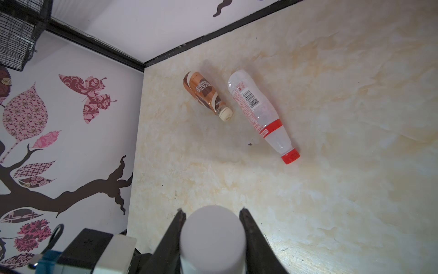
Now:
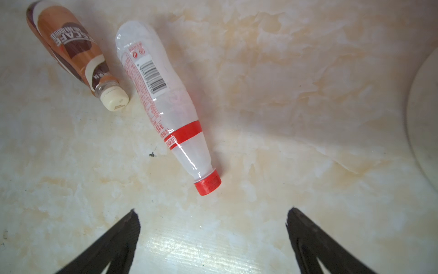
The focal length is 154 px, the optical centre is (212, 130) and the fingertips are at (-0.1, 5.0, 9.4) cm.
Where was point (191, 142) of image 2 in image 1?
[276, 132]
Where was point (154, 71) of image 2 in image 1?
[251, 95]
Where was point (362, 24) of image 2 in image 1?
[417, 20]
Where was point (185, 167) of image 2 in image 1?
[274, 147]
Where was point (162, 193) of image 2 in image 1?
[259, 167]
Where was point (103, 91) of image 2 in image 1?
[220, 111]
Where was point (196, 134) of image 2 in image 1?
[279, 127]
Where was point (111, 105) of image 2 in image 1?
[225, 118]
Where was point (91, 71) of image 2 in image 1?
[214, 101]
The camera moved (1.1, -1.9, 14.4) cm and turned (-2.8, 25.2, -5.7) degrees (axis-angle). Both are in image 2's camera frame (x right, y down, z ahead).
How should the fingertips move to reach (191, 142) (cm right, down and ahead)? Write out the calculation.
In image 1: (276, 132)
Lens distortion: small, but non-square pixels can throw off triangulation
Estimated depth ≈ 17.1 cm
Right of the camera = (x − centre x) × depth ÷ focal length = (191 − 212) × 17.1 ÷ 154 = -2.3 cm
Down from the camera = (y − centre y) × depth ÷ focal length = (142 − 130) × 17.1 ÷ 154 = 1.3 cm
Offset = (right, down, depth) − fingertips = (-2.3, 1.3, 17.1) − (-0.1, 5.0, 9.4) = (-2.2, -3.7, 7.7) cm
Between the fingers? no
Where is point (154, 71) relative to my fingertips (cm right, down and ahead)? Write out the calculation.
In image 1: (251, 95)
Lens distortion: small
With the camera's turn undone = (251, 95) rotated by (2.8, -25.2, 5.7) degrees = (186, 88)
Shift in x = 186 − 154 = 32 px
Pixels from centre = 186 − 212 = -26 px
Depth = (focal length × move right − pixels from centre × move ahead) ÷ shift = (154 × 1.1 − (-26) × 14.4) ÷ 32 = (169.4 − (-374.4)) ÷ 32 = 543.8 ÷ 32 = 17.0 cm
Right of the camera ≈ -6.5 cm
Down from the camera ≈ -6.1 cm
Offset = (right, down, depth) − fingertips = (-6.5, -6.1, 17.0) − (-0.1, 5.0, 9.4) = (-6.4, -11.1, 7.6) cm
Between the fingers? no
